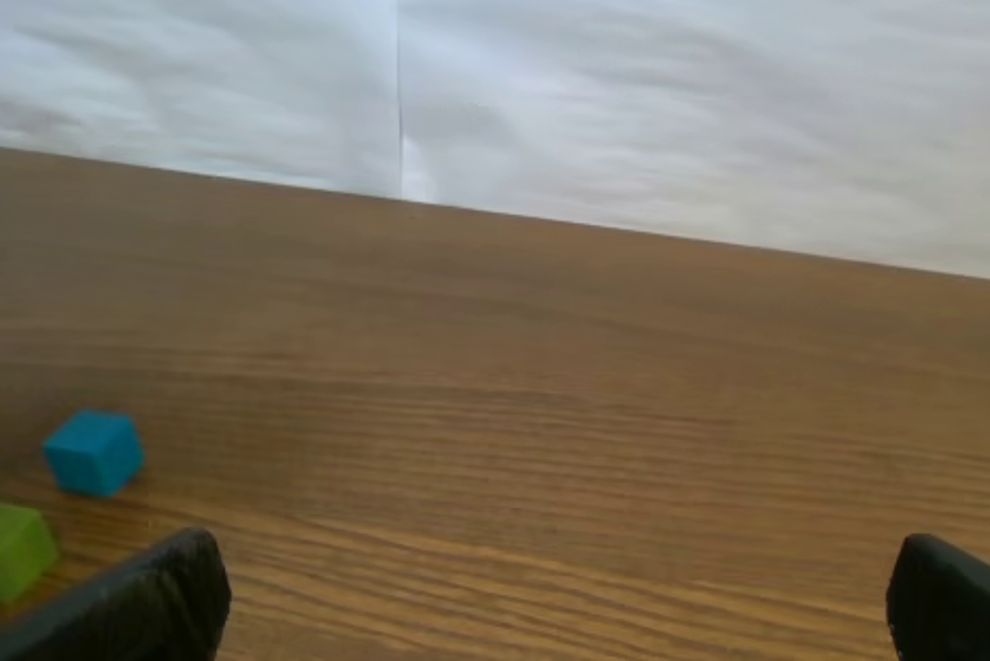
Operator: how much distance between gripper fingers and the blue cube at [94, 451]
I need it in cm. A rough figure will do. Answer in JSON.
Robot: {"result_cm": 30}
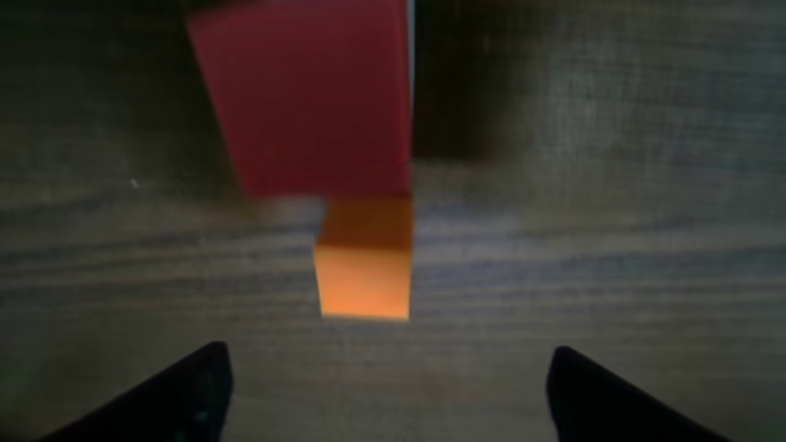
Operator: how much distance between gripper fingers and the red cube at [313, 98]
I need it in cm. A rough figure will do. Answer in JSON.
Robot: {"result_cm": 7}
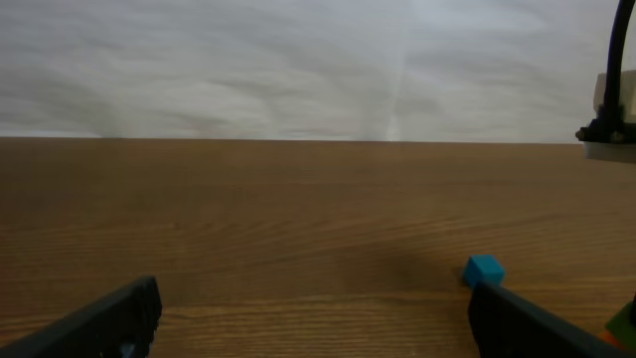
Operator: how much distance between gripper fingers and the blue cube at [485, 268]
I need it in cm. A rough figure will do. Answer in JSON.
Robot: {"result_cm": 29}
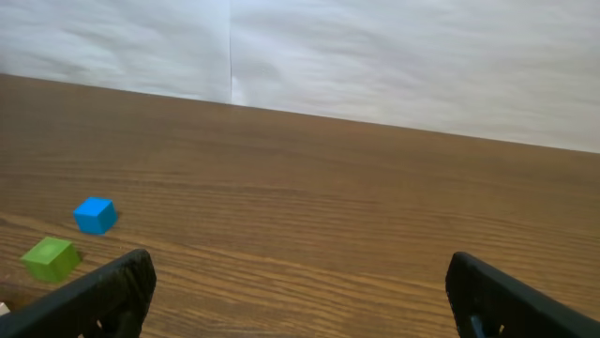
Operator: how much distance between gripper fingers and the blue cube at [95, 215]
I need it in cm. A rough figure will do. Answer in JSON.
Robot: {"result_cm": 30}
